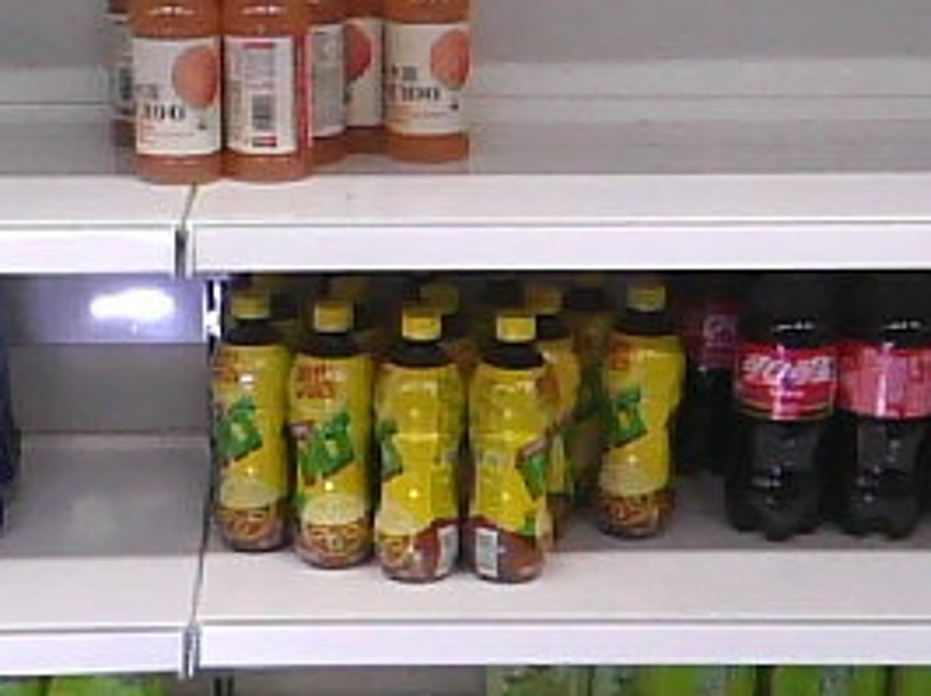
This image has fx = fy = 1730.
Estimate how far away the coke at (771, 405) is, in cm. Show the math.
True span ~ 7.4 cm
Edges: (732, 402), (829, 411)
Apparent span = sqrt((829 - 732)**2 + (411 - 402)**2) = 97 px
Depth = focal length * true span / apparent span = 1730 * 7.4 / 97 = 132.0 cm
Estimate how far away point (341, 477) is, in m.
1.298
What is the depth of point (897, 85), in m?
1.452
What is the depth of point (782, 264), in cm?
114.9
